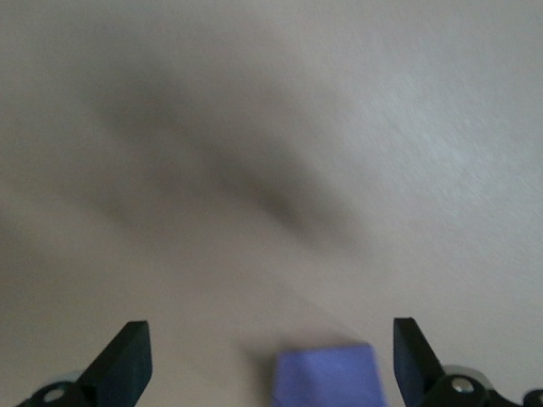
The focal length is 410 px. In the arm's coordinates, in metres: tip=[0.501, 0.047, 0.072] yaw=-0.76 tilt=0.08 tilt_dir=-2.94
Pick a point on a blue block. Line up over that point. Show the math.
Blue block: at (330, 388)
Spot straight below the gripper: (286, 253)
Error right in the image ≈ 0.024 m
Error up in the image ≈ -0.057 m
Image right, in the arm's axes = (cos(yaw), sin(yaw)) = (cos(-0.76), sin(-0.76)) = (0.725, -0.689)
Image up, in the arm's axes = (-sin(yaw), cos(yaw)) = (0.689, 0.725)
Move = error right · image right + error up · image up = 0.024 · (0.725, -0.689) + (-0.057) · (0.689, 0.725) = (-0.022, -0.058) m
Goal = tip + move = (0.501, 0.047) + (-0.022, -0.058) = (0.479, -0.011) m
Length of the move = √((-0.022)² + (-0.058)²) = 0.062 m
Already lined up (within 0.02 m)? 0.062 ≥ 0.02, so no
